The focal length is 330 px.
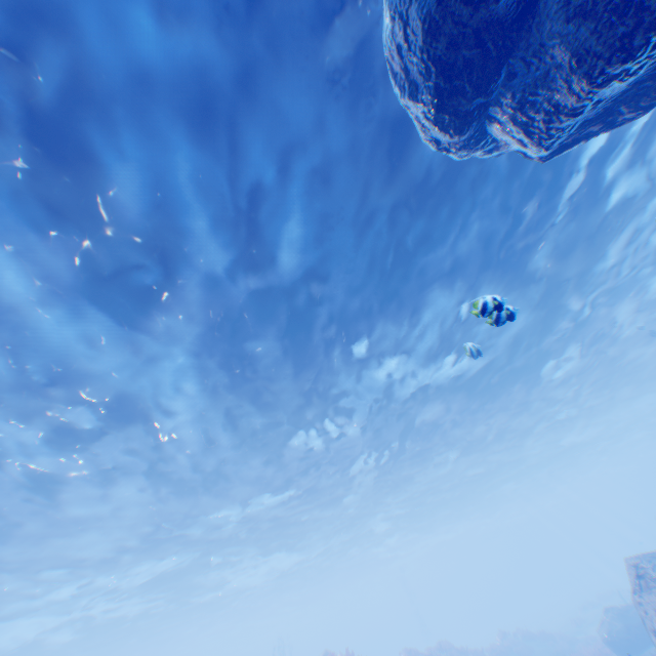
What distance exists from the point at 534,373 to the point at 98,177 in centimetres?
2404

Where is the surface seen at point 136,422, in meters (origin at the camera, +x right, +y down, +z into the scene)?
(-7.54, 3.74, 12.95)

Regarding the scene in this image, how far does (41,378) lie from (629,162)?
20.9 m

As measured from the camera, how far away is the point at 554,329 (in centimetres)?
1808

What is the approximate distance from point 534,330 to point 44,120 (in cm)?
2034

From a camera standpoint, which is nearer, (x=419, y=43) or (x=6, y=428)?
(x=419, y=43)

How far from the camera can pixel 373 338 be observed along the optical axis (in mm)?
13867

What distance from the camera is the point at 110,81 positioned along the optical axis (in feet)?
20.4

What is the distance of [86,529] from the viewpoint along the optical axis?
57.2 ft

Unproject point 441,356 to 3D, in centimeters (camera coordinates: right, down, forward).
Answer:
(567, 141, 1642)

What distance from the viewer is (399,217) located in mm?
10203

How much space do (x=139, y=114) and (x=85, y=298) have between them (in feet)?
16.5

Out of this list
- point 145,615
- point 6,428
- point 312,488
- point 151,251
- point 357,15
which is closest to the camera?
point 357,15

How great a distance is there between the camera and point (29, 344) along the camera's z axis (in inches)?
368

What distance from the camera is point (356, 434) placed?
19.4 metres

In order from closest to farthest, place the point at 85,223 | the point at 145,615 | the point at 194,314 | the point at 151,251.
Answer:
the point at 85,223
the point at 151,251
the point at 194,314
the point at 145,615

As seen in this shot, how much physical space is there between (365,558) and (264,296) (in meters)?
50.4

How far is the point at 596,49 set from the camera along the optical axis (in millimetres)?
3848

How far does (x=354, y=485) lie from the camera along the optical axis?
25250 mm

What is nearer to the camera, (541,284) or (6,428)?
(6,428)

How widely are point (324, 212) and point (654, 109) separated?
11046 millimetres

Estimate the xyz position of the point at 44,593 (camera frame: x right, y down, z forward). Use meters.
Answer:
(-18.56, 17.42, 21.48)

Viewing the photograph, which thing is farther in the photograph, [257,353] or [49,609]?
[49,609]
